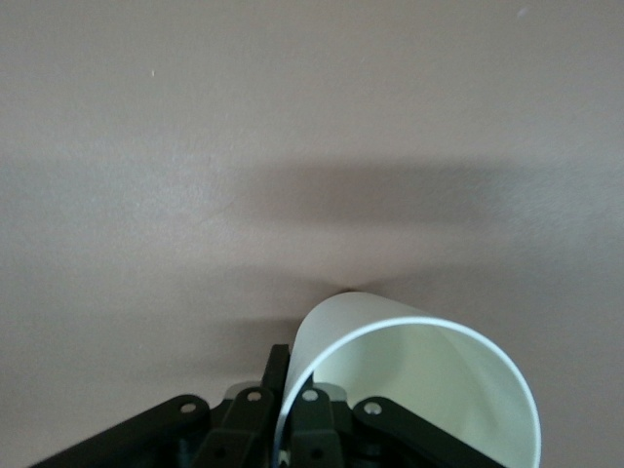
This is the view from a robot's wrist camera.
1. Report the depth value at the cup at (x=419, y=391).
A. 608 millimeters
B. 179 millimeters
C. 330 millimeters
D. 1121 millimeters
B
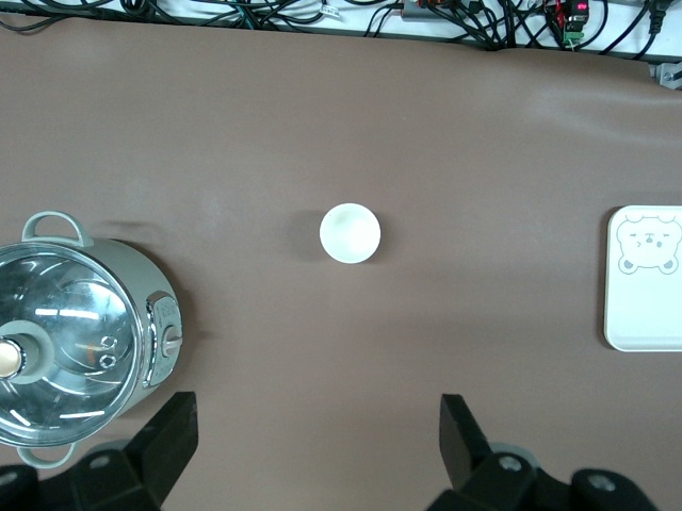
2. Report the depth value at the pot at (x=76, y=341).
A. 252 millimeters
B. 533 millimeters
B
